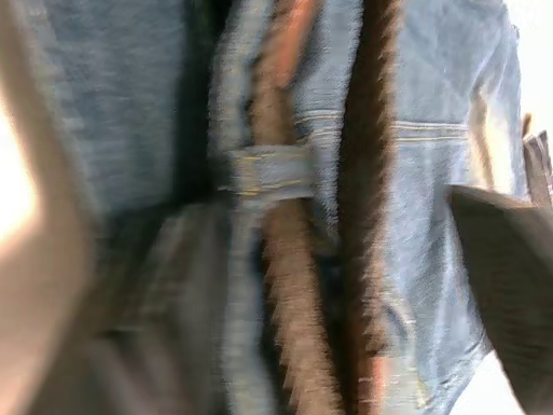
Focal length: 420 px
How far off is the spot at pixel (477,251) from whoever took this picture? Answer in centimeters.
8.7cm
In three-dimensional space, how far apart are the spot at pixel (250,33) and the spot at pixel (515,179)? Answer in centimeters.
38.9cm
please estimate depth for the spot at pixel (250,33)
Answer in centimeters.
10.2cm
What distance is there between the spot at pixel (477,251) and the spot at pixel (301,154)? Answer in centimeters.
4.6cm
